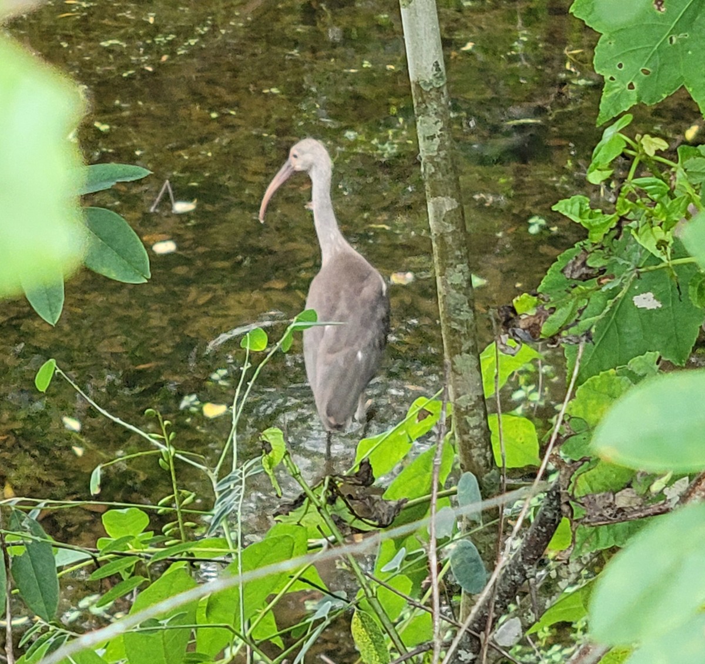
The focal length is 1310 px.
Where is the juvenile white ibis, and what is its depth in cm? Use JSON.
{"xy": [338, 301], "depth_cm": 237.4}
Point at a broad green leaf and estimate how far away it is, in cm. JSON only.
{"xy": [251, 592], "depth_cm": 126.7}
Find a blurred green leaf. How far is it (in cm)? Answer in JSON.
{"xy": [35, 569], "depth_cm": 128.0}
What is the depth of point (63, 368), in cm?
293.3
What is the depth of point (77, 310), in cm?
309.6
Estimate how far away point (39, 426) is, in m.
2.733
